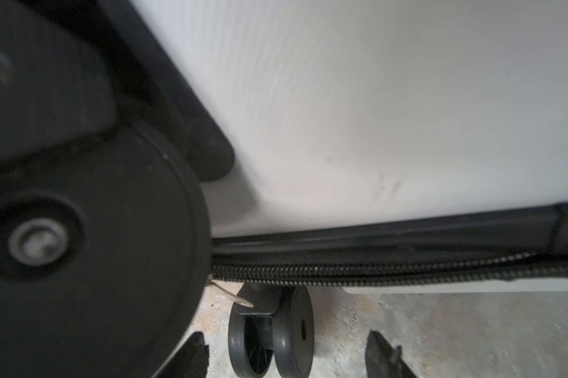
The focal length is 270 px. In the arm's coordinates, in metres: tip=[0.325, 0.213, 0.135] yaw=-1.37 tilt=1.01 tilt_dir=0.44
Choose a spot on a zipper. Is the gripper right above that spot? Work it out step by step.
Zipper: at (522, 264)
Where the gripper would land: (336, 347)
Error right in the image ≈ 0.078 m
Error up in the image ≈ 0.019 m
Image right, in the arm's axes = (cos(yaw), sin(yaw)) = (cos(-1.37), sin(-1.37)) = (0.199, -0.980)
Image up, in the arm's axes = (-sin(yaw), cos(yaw)) = (0.980, 0.199)
Move = error right × image right + error up × image up = 0.078 × (0.199, -0.980) + 0.019 × (0.980, 0.199) = (0.034, -0.073) m
Goal = tip + move = (0.325, 0.213) + (0.034, -0.073) = (0.359, 0.140) m
Length of the move = √(0.034² + (-0.073)²) = 0.081 m
Lined up (within 0.02 m)? 0.081 ≥ 0.02, so no
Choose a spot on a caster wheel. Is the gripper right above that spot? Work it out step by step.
Caster wheel: at (250, 355)
Where the gripper would land: (336, 347)
Error right in the image ≈ -0.049 m
Error up in the image ≈ -0.004 m
Image right, in the arm's axes = (cos(yaw), sin(yaw)) = (cos(-1.37), sin(-1.37)) = (0.199, -0.980)
Image up, in the arm's axes = (-sin(yaw), cos(yaw)) = (0.980, 0.199)
Move = error right × image right + error up × image up = -0.049 × (0.199, -0.980) + (-0.004) × (0.980, 0.199) = (-0.014, 0.047) m
Goal = tip + move = (0.325, 0.213) + (-0.014, 0.047) = (0.311, 0.260) m
Length of the move = √((-0.014)² + 0.047²) = 0.049 m
Lined up (within 0.02 m)? 0.049 ≥ 0.02, so no
